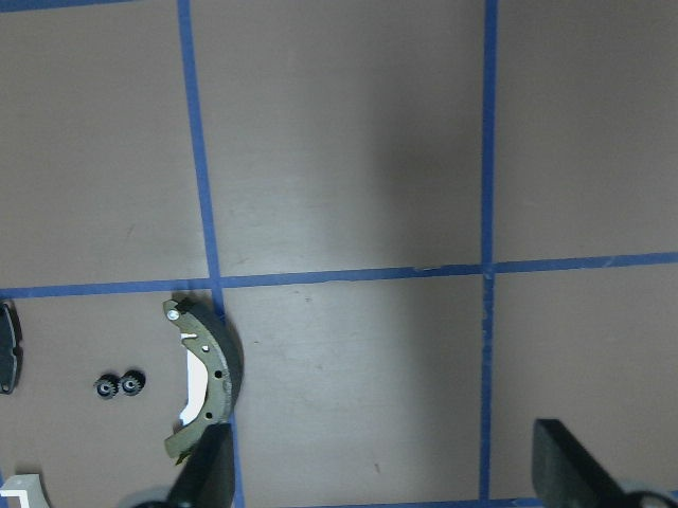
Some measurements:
How far would I have to move to get from the surface at (191,55) to the surface at (221,442) in a straight line (cm)? Number only.
=> 34.9
How far would I have to move to get from the surface at (525,169) to the surface at (270,397) in a straight line (cm)? Number only.
=> 30.5
How far would I have to move to get from the surface at (546,287) to the surface at (575,301) in a straight line (cm)? Number only.
=> 3.0
Is the surface at (191,55) located more distant from the camera compared to the surface at (90,389)? (Y/N)
=> N
camera to the surface at (221,442) longer than camera to the surface at (546,287)? (Y/N)
=> N
Say the depth of the surface at (270,397). I need it in cm. Number only.
=> 46.1
